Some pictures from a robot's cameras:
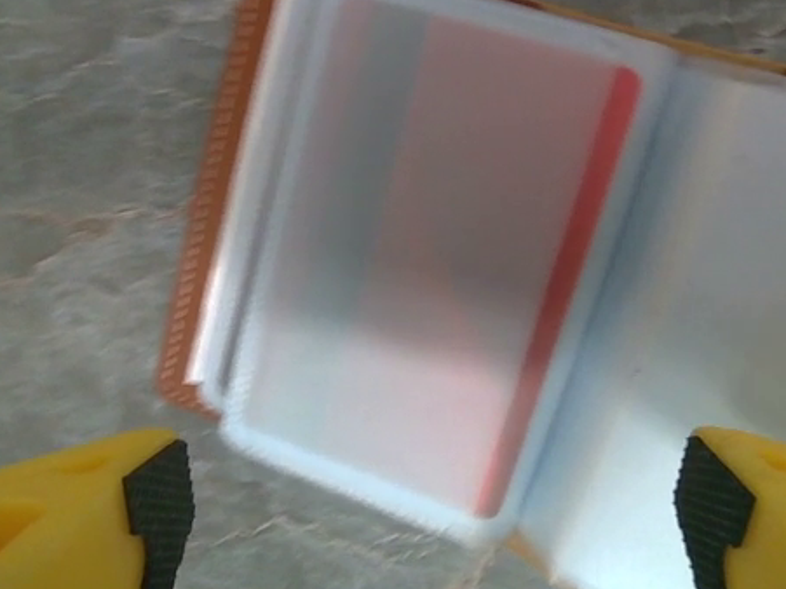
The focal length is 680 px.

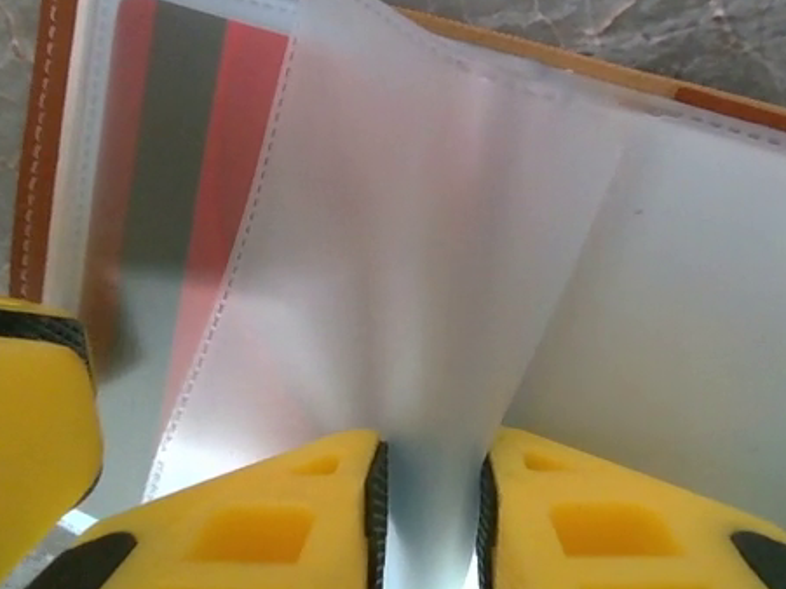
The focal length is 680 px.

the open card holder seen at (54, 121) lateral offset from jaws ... left by 6.6 cm
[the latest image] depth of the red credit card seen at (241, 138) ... 10.2 cm
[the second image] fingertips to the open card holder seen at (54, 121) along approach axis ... 4.3 cm
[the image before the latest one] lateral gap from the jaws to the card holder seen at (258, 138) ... left by 3.6 cm
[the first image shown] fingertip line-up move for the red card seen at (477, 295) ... right by 0.8 cm and up by 0.4 cm
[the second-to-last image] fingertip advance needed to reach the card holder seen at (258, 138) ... 6.2 cm
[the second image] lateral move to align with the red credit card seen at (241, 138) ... left by 2.9 cm
